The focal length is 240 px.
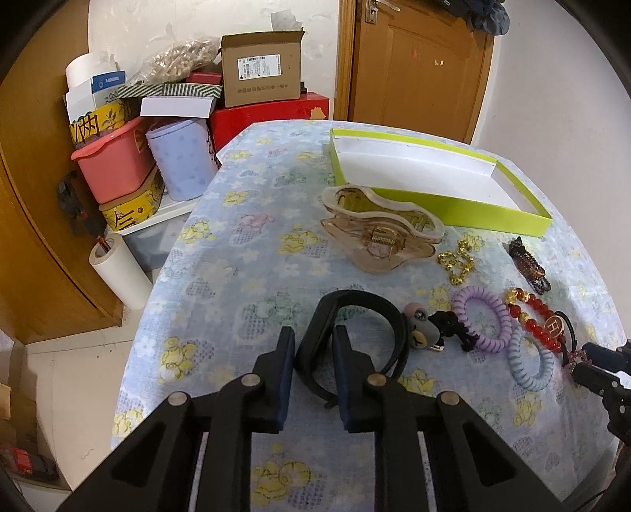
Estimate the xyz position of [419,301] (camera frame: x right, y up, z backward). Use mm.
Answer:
(72, -20, -151)

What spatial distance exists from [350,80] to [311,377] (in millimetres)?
1044

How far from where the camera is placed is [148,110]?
1.412 feet

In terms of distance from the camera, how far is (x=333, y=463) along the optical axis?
8.9 cm

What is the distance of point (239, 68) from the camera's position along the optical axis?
50.8 centimetres

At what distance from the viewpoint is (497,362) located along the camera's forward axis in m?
0.12

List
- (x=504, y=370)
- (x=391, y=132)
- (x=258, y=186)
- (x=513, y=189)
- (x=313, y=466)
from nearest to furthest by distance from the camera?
(x=313, y=466) < (x=504, y=370) < (x=258, y=186) < (x=513, y=189) < (x=391, y=132)

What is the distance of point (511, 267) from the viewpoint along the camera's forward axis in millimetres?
173

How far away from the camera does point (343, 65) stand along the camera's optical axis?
0.69 meters

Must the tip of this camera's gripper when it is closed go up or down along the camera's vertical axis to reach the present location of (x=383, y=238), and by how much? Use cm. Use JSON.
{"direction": "up", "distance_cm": 5.6}

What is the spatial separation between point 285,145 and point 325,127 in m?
0.11

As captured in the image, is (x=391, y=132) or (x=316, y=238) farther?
(x=391, y=132)

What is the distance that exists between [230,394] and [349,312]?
0.306 ft

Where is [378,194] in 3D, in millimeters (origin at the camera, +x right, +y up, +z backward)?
(54, 63, -188)

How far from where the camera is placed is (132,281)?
2.049ft

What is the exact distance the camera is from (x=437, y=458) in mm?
47

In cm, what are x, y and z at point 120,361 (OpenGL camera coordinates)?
(-61.9, -29.5, -56.2)

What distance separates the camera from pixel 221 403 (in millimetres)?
62

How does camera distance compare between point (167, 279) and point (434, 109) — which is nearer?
point (167, 279)

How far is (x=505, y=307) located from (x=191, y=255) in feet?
0.80

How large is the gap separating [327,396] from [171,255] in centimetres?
15.4

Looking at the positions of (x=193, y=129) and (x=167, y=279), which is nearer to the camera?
(x=167, y=279)

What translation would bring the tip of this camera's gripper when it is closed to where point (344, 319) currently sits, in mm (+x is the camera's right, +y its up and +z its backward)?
(20, 6, -11)

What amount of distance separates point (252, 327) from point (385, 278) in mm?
93

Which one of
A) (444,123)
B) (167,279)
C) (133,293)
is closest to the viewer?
(167,279)

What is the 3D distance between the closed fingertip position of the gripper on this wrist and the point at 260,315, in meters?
0.03

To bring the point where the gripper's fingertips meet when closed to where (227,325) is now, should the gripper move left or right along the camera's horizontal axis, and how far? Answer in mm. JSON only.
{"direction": "left", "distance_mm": 50}
